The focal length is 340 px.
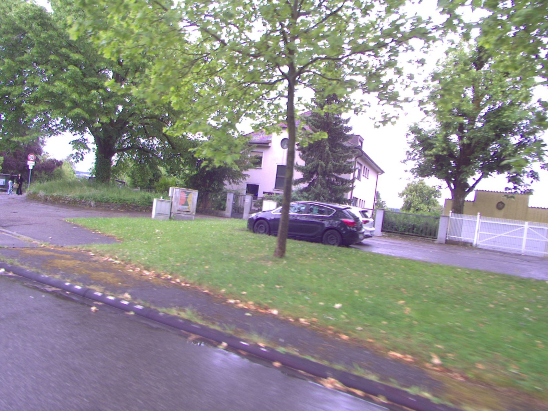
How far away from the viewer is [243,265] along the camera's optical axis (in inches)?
271

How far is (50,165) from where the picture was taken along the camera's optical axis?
2456 inches

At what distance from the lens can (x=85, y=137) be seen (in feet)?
55.8

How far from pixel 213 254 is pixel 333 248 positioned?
3.92 meters

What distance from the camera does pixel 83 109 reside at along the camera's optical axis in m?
16.5

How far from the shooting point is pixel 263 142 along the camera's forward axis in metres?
31.3

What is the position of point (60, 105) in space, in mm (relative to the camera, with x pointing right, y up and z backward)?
(-10378, 4674, -16577)

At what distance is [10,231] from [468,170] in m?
19.4

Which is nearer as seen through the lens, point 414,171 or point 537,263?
point 537,263

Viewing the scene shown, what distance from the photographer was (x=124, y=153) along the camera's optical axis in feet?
93.9

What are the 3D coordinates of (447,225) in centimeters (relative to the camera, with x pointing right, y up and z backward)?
(961, -108, -1863)

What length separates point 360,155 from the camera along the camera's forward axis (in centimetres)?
2969

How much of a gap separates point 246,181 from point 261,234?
69.7ft

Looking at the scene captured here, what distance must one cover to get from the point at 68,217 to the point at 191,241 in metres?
5.99

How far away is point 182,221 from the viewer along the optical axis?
13615mm

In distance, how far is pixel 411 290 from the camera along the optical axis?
6190 millimetres

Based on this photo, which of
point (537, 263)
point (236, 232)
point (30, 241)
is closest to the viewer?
point (30, 241)

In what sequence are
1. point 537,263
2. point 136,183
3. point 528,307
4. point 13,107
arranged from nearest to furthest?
1. point 528,307
2. point 537,263
3. point 13,107
4. point 136,183

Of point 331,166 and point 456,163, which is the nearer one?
point 456,163

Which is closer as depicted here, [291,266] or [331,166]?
[291,266]

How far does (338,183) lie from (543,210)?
41.6 feet

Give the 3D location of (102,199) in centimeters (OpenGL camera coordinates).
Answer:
(-923, 33, -1825)

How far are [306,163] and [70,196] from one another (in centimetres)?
1530
